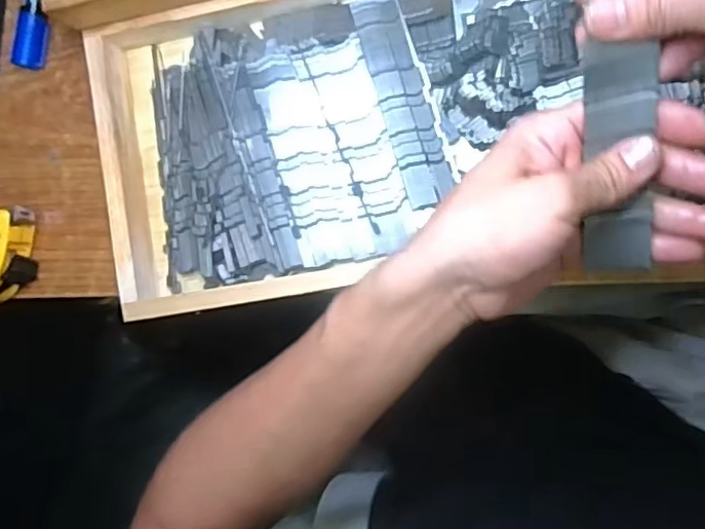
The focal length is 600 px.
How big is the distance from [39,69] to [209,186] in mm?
162

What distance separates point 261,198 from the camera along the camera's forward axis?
0.409m

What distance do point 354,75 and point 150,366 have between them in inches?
24.88

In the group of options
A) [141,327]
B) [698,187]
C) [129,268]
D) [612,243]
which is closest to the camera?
[698,187]

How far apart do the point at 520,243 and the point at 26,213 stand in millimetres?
360

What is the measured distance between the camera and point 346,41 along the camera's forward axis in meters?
0.403

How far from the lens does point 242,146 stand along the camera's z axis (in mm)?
412

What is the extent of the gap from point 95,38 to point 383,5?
0.623 feet

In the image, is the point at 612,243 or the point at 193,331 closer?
the point at 612,243

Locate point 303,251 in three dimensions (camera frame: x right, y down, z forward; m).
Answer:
(-0.029, -0.009, 0.402)

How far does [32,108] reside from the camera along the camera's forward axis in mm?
477

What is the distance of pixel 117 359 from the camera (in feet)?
2.876

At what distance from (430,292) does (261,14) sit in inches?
9.51

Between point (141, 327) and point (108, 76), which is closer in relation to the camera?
point (108, 76)

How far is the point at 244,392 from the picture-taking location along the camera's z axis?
34.3 centimetres

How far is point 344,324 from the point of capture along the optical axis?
307 mm

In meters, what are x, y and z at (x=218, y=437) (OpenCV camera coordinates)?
(-0.070, 0.094, 0.343)

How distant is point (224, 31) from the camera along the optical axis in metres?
0.427

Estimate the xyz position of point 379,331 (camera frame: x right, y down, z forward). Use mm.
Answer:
(14, 33, 296)

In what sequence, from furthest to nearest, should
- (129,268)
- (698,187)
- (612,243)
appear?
1. (129,268)
2. (612,243)
3. (698,187)

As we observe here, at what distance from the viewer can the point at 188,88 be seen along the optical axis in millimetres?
432

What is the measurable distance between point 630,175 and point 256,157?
0.240m

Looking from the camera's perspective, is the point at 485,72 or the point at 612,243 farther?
the point at 485,72
